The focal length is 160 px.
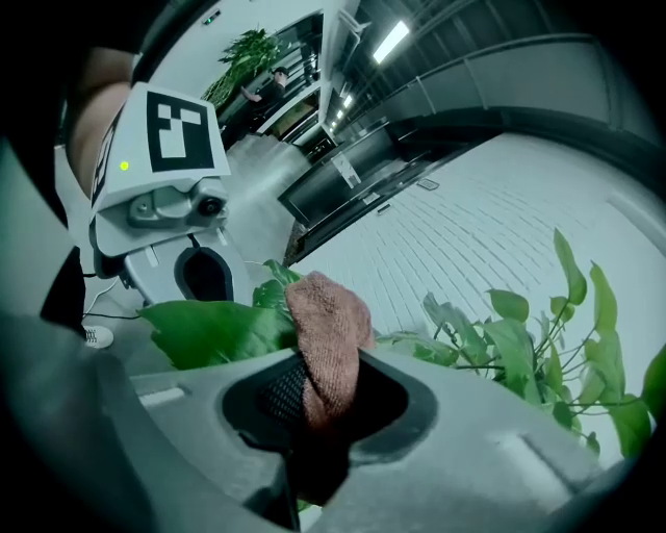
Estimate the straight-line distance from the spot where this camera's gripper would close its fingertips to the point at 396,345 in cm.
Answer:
13.9

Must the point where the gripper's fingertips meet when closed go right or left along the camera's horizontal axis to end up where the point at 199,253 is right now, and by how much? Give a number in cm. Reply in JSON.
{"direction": "left", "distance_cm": 9.3}

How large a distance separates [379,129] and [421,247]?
2777 mm

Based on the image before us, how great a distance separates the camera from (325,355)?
7.3 cm

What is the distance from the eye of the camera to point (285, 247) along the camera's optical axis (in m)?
2.372

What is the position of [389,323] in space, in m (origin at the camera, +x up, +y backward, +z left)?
(-0.289, -0.735, -0.278)

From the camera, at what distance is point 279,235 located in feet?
7.842

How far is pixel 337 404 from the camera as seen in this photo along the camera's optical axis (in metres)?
0.071

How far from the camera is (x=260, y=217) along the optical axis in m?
2.227

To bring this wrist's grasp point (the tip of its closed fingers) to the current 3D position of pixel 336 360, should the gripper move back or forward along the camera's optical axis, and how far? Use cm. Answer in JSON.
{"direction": "back", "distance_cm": 3.5}

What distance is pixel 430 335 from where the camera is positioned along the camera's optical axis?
578mm

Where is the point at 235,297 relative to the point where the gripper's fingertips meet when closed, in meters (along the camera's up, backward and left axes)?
(0.027, -0.010, 0.074)

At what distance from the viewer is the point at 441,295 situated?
25.48 inches

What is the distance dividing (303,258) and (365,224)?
0.817 meters

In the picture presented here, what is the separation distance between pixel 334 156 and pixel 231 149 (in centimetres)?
203.2

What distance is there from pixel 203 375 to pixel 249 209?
8.290ft

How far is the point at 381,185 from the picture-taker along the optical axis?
2.192m

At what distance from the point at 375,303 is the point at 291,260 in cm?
142.7

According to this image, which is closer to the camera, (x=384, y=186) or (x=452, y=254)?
(x=452, y=254)

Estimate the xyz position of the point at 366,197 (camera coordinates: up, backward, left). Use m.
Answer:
(1.059, -2.288, -0.506)

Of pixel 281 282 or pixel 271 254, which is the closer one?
pixel 281 282

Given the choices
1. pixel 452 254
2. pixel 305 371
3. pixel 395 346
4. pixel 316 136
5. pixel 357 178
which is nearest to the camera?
pixel 305 371

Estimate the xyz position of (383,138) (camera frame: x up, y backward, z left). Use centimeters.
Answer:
(236.5, -238.9, -92.1)

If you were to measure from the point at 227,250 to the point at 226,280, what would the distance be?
0.088 feet

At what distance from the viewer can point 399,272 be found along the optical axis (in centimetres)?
88.3

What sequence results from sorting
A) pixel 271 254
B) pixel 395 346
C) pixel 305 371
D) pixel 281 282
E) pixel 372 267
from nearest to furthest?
pixel 305 371
pixel 395 346
pixel 281 282
pixel 372 267
pixel 271 254
